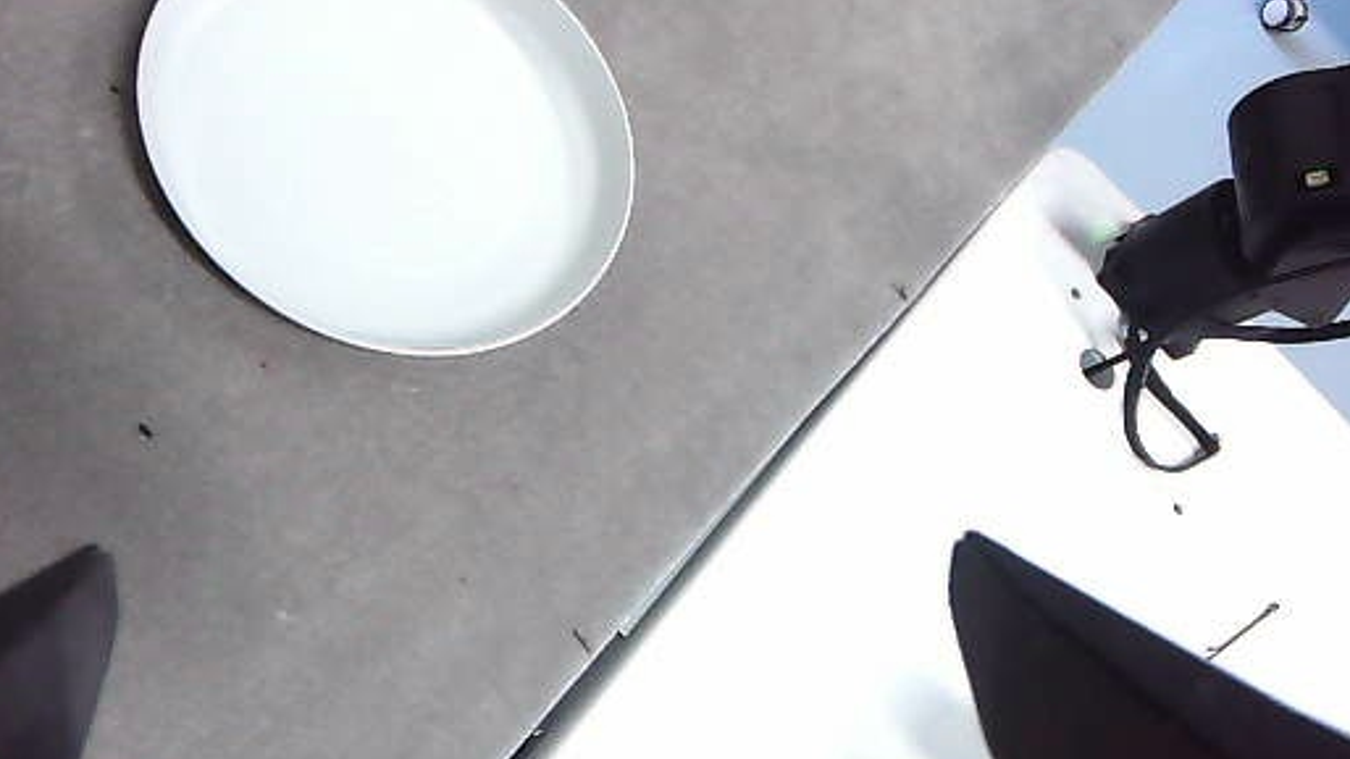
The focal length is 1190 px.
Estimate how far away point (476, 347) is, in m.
0.418
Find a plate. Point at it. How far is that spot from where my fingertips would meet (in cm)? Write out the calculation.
Where the fingertips would meet: pixel (546, 571), depth ≈ 12.3 cm
Plate: pixel (387, 124), depth ≈ 45.0 cm
Forward = object depth - fingertip depth = 45.0 - 12.3 = 32.7 cm
Right of the fingertips ≈ -5.8 cm
Down from the fingertips ≈ -9.0 cm
Total distance = sqrt(forward^2 + right^2 + down^2) = sqrt(32.7^2 + (-5.8)^2 + (-9.0)^2) = 34.4 cm
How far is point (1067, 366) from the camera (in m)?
0.545
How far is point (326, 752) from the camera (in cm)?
36.1
